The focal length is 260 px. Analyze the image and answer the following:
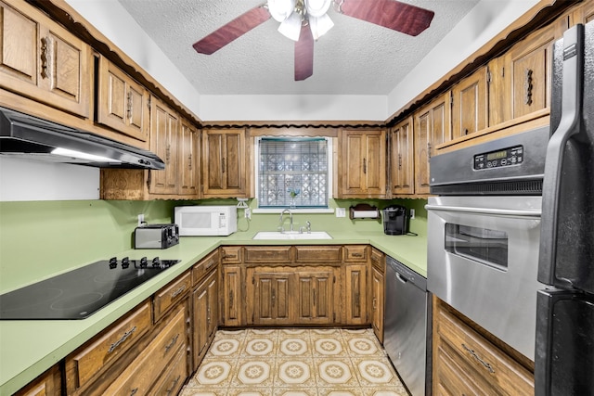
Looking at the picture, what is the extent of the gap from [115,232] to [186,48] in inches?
60.1

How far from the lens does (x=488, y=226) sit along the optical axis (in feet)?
3.23

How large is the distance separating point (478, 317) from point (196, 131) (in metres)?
2.76

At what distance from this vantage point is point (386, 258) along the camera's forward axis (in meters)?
2.16

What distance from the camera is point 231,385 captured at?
6.07 ft

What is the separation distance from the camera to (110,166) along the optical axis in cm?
174

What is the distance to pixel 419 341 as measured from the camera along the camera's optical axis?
5.19 ft

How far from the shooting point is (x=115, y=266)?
5.28 feet

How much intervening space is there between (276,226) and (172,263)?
1.57 m

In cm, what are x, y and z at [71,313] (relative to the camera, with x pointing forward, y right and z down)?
(99, -85, 44)

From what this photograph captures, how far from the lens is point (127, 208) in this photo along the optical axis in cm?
211

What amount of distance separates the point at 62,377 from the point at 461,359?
5.12 feet

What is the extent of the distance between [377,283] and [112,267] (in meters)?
2.02

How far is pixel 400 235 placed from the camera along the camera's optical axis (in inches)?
110

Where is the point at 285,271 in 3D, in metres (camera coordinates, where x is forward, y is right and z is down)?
(2.54, -0.11, 0.71)

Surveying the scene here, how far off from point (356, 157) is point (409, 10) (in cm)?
175

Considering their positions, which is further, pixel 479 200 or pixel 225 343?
pixel 225 343

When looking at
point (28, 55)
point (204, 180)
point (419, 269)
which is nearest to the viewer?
point (28, 55)

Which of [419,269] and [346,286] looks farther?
[346,286]

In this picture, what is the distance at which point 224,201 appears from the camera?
3.13m

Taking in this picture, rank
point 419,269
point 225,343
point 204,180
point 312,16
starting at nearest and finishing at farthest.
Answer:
point 312,16 < point 419,269 < point 225,343 < point 204,180

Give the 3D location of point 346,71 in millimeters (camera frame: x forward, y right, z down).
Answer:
(2471, 465, -1183)

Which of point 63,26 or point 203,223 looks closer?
point 63,26
